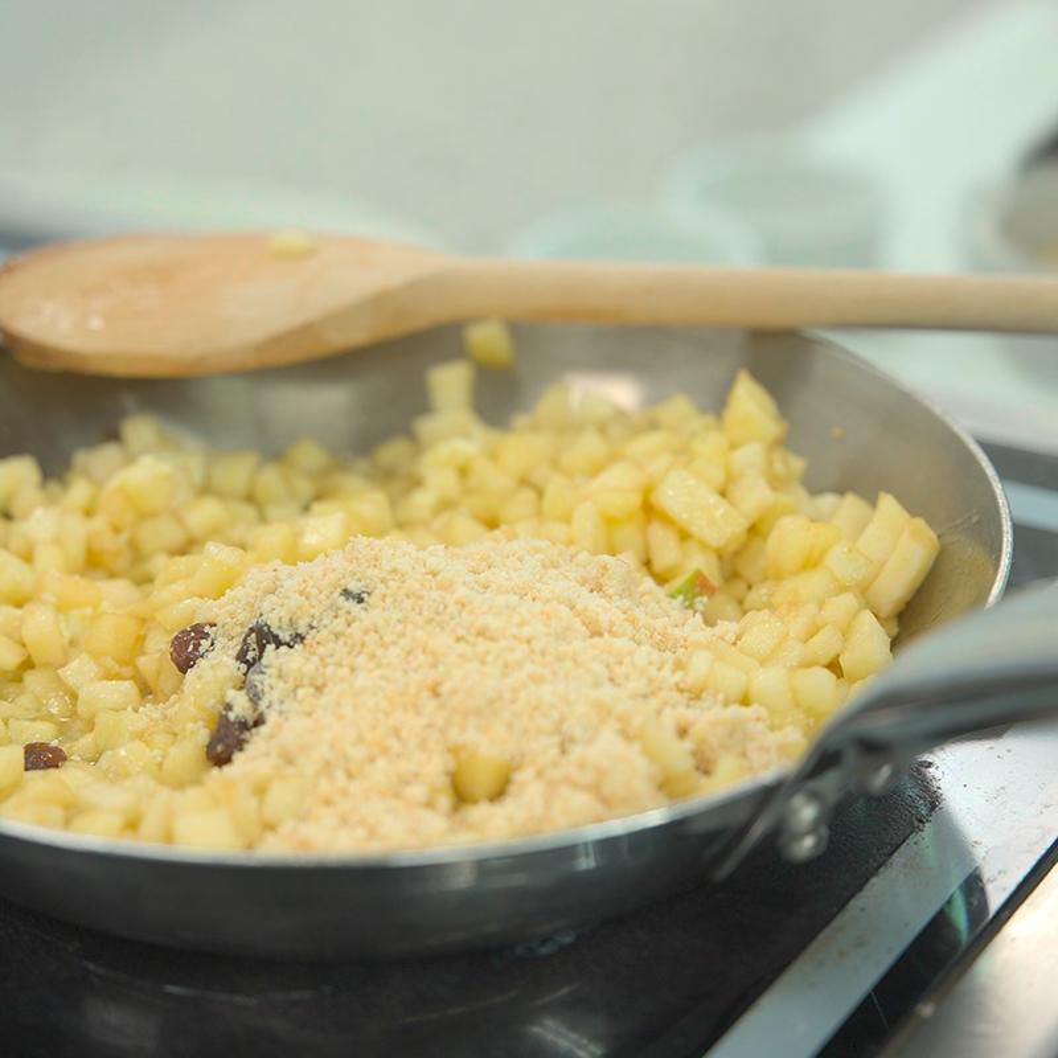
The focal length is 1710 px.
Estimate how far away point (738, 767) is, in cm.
37.4
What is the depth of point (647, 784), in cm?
36.0
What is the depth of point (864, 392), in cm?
50.9
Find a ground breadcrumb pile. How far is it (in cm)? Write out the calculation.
Position in the image: (468, 696)
Edge pixels: (188, 680), (802, 738)
Size in pixels = sqrt((802 - 188)^2 + (738 - 680)^2) = 617 px
Physical size: about 13.8 cm
Depth = focal length * physical size / size in pixels = 1710 * 13.8 / 617 = 38.2 cm
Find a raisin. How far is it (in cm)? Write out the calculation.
Position in the image: (230, 734)
Edge pixels: (210, 762), (257, 713)
Size in pixels = sqrt((257 - 210)^2 + (762 - 713)^2) = 68 px
Physical size: about 1.5 cm
Depth = focal length * physical size / size in pixels = 1710 * 1.5 / 68 = 37.7 cm
